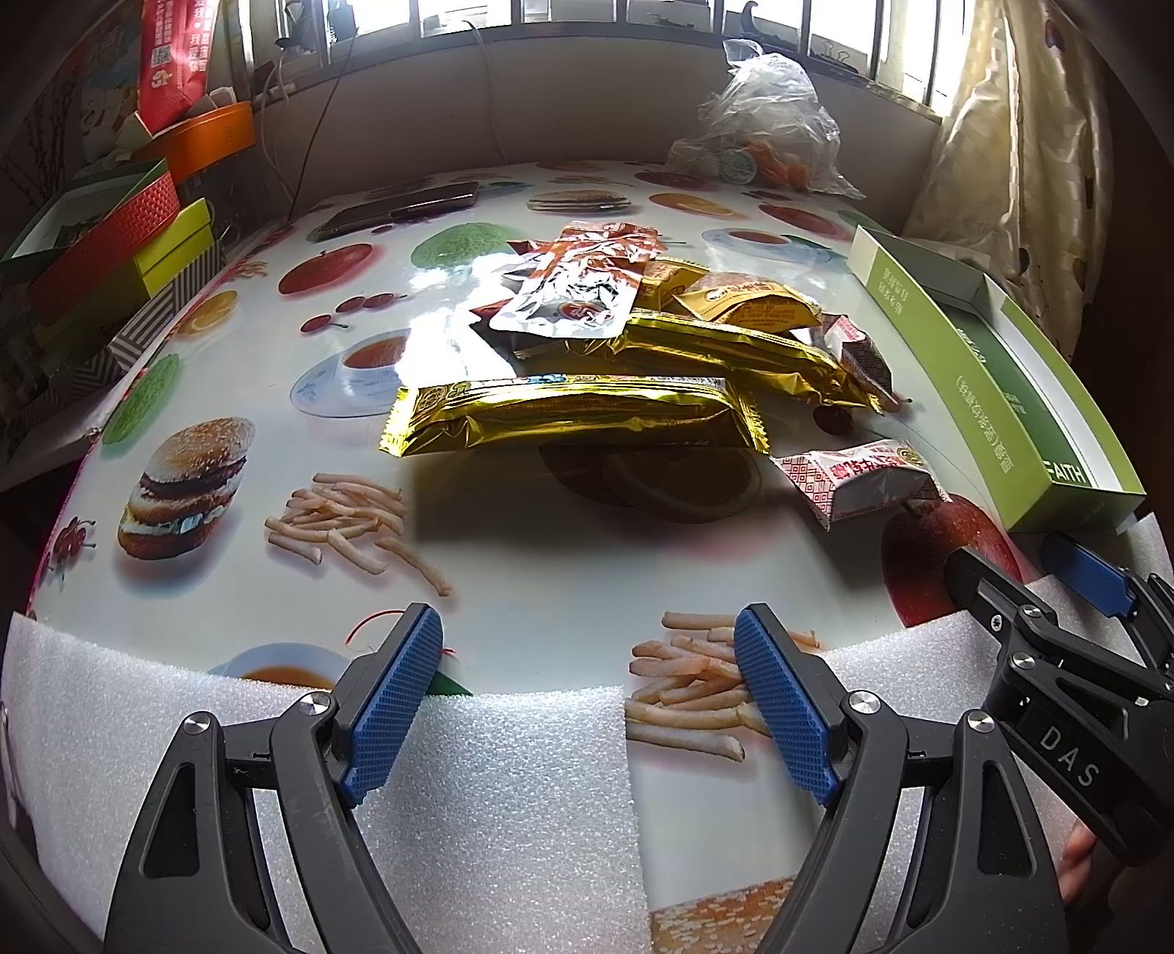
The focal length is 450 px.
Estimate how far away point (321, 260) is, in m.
0.296
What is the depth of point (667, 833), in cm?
8.6
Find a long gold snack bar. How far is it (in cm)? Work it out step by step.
Location: (569, 409)
Edge pixels: (573, 375), (573, 442)
Size in the image = 442 - 375 = 67 px
Actual size ≈ 2.2 cm
Distance from the camera = focal length × actual size / size in the image = 450 × 2.2 / 67 = 14.8 cm
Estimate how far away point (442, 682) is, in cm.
11.1
